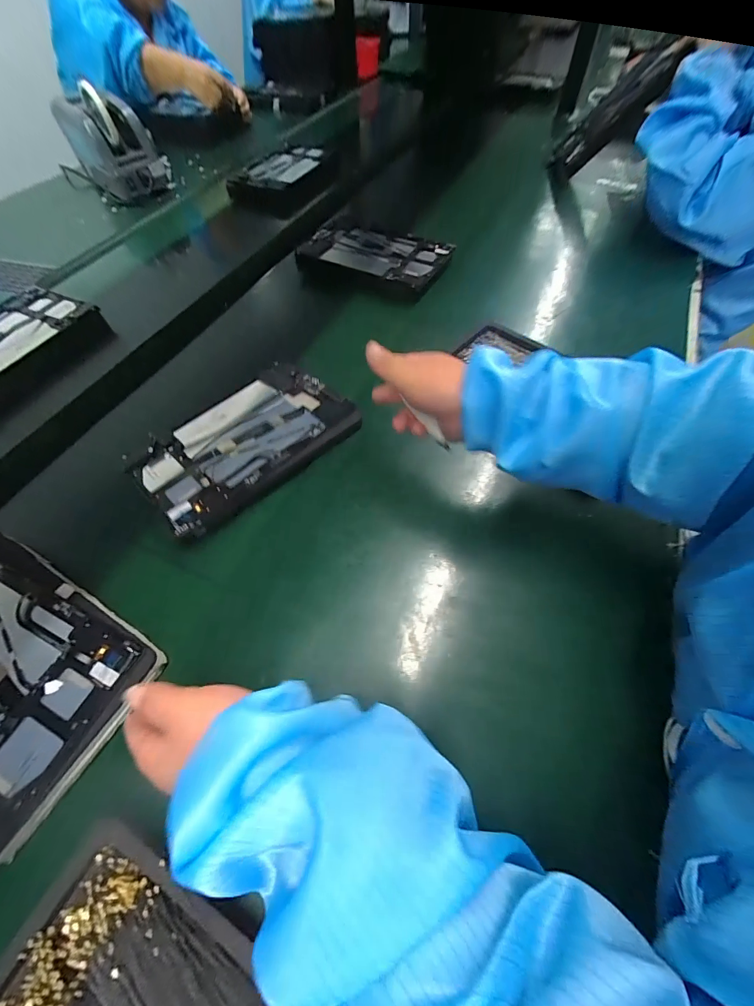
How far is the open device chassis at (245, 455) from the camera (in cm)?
42.9
